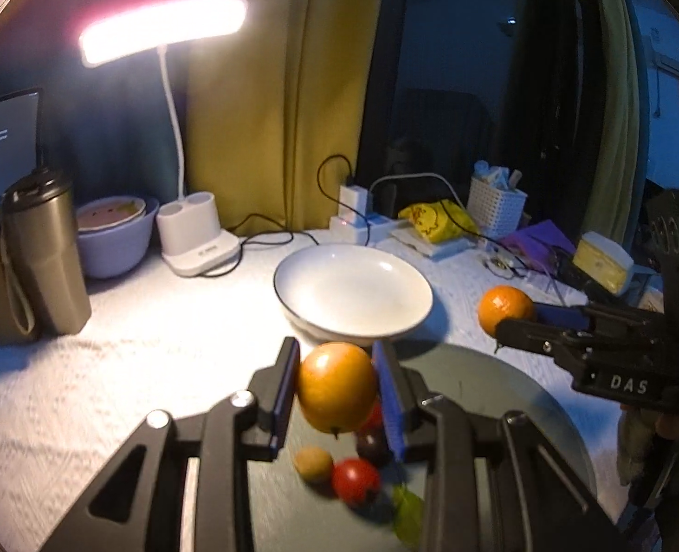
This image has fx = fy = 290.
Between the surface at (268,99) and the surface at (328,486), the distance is 0.41 m.
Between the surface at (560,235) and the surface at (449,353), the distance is 0.47 m.
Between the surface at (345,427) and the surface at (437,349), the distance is 0.20 m.
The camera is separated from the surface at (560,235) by 0.49 m.
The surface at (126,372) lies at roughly 0.19 m from the camera.
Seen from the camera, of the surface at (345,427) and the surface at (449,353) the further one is the surface at (449,353).
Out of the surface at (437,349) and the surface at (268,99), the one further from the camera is the surface at (268,99).
